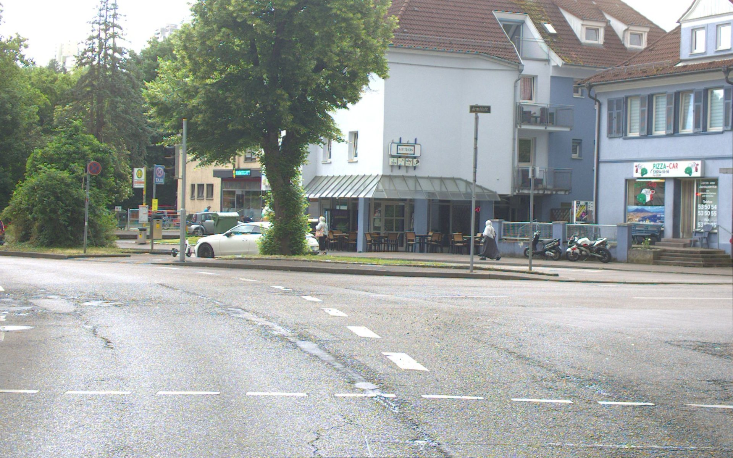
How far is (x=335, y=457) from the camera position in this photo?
7.92 meters

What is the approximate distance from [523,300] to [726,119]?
27496mm

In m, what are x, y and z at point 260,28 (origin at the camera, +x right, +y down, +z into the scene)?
(-2.91, -5.44, 36.53)

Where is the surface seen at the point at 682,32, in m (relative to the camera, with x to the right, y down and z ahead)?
(13.17, -7.88, 54.04)

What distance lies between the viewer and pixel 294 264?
1336 inches

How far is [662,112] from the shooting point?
170ft

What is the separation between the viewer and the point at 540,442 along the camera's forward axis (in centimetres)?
866

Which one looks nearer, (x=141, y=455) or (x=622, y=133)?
(x=141, y=455)

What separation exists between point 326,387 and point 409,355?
292 cm

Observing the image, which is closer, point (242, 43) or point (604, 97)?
point (242, 43)

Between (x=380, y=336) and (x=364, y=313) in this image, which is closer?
(x=380, y=336)

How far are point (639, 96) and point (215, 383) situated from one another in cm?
4432

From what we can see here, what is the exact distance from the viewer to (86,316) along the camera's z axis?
17660 millimetres

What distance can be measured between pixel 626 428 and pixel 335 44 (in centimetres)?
2590

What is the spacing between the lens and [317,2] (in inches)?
1415

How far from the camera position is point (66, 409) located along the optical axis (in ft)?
31.7

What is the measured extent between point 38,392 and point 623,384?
5180mm

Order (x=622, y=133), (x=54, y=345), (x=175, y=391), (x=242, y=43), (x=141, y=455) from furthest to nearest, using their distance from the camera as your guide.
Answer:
(x=622, y=133) > (x=242, y=43) > (x=54, y=345) > (x=175, y=391) > (x=141, y=455)

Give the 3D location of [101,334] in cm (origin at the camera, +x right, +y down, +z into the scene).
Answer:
(-308, 129, 1536)

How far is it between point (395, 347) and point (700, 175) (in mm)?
37207

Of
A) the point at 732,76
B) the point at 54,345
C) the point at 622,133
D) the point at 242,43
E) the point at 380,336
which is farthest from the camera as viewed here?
the point at 622,133

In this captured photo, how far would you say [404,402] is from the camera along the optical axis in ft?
33.5

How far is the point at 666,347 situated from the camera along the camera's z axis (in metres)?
15.7
